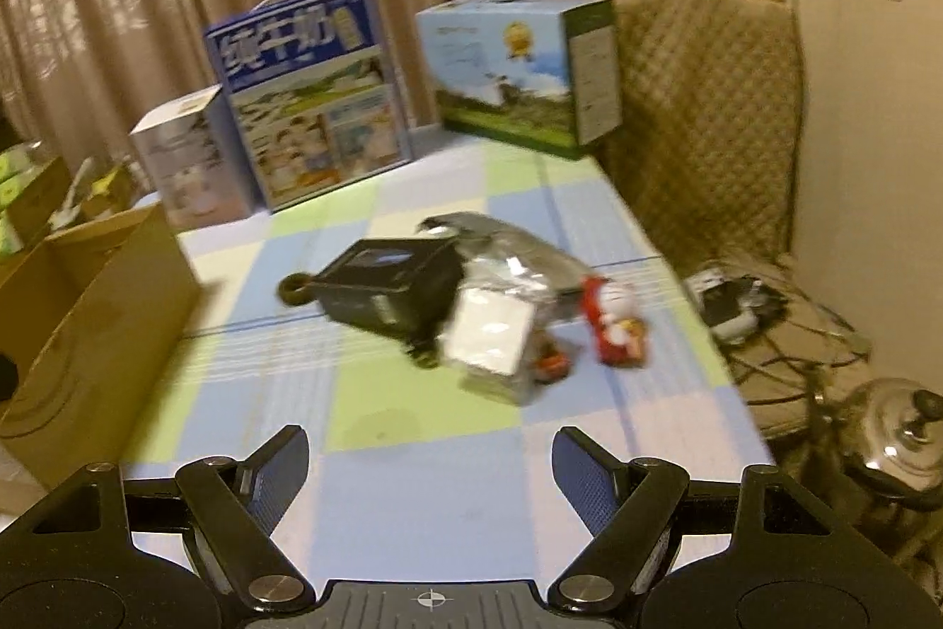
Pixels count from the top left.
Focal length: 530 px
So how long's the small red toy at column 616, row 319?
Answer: Approximately 78 mm.
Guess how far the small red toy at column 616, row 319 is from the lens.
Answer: Approximately 385 mm.
